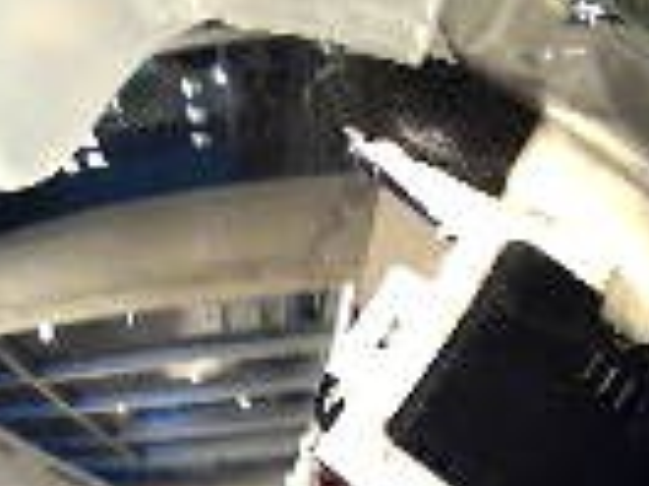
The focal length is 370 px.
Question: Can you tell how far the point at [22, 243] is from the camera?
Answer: Approximately 1616 mm.

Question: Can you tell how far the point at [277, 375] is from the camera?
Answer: Approximately 4300 mm.

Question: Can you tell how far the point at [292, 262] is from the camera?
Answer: Approximately 1834 mm.

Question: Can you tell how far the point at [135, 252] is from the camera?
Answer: Approximately 1668 mm.

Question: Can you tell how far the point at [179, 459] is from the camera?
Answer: Approximately 5107 mm.

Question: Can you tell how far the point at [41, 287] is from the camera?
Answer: Approximately 1578 mm.

